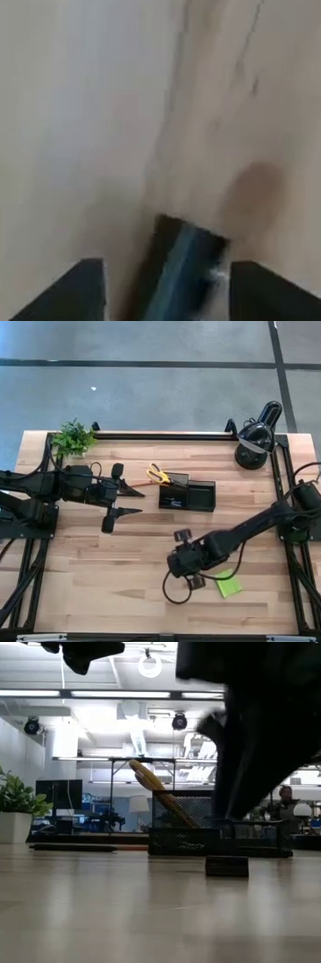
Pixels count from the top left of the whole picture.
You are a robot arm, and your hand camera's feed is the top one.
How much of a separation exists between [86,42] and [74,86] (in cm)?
1.2

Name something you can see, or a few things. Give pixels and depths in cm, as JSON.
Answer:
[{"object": "tiny black binder clip", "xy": [176, 285], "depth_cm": 15.2}]

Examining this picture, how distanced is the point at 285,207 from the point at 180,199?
30mm

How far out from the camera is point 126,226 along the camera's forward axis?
15.2 centimetres

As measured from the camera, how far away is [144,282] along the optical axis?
0.152 metres

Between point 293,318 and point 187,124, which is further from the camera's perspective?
point 187,124

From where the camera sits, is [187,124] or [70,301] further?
[187,124]

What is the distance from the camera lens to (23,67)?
14.8cm

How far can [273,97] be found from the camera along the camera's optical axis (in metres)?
0.163

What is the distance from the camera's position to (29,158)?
0.482ft

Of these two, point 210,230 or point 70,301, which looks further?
point 210,230

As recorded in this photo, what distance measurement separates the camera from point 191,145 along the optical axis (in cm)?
15.7

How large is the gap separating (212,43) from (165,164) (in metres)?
0.035

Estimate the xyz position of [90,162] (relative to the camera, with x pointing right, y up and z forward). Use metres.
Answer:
(-0.018, -0.001, 0.150)

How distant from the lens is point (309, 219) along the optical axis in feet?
0.535

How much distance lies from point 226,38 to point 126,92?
1.24 inches

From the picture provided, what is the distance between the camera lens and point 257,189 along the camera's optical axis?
160mm

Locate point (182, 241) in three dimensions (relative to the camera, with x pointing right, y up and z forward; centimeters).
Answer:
(0.5, -2.1, 15.3)
